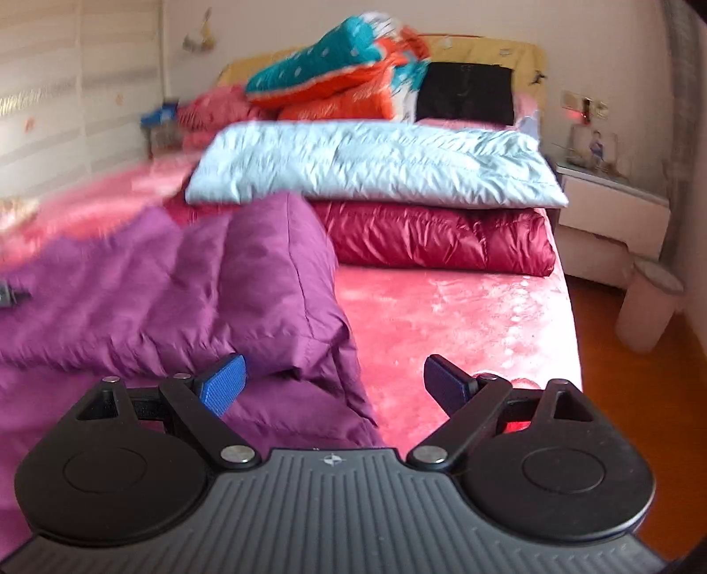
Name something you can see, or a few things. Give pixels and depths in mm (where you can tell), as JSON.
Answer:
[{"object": "folded light blue jacket", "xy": [376, 168], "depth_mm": 299}, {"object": "pink bedspread", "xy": [464, 318], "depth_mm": 254}, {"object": "nightstand", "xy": [610, 221], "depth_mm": 913}, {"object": "purple jacket", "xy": [177, 283]}]

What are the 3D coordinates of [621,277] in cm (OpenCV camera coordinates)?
(112.6, -3.2, 98.6)

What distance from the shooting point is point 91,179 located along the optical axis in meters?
1.691

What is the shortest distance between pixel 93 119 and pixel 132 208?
1904 mm

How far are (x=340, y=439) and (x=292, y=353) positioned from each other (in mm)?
46

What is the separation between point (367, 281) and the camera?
1.002ft

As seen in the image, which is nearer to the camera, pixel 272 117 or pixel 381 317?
pixel 381 317

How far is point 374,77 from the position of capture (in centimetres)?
91.6

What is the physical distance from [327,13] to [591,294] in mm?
1890

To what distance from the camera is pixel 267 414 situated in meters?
0.142

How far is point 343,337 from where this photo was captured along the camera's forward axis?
177mm

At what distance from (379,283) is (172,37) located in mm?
2709

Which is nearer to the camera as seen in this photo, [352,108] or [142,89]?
[352,108]

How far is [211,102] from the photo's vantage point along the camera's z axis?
131.0cm

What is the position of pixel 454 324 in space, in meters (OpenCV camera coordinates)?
(0.086, 0.030, 0.248)

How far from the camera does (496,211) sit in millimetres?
301

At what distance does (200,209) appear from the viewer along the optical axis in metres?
0.341
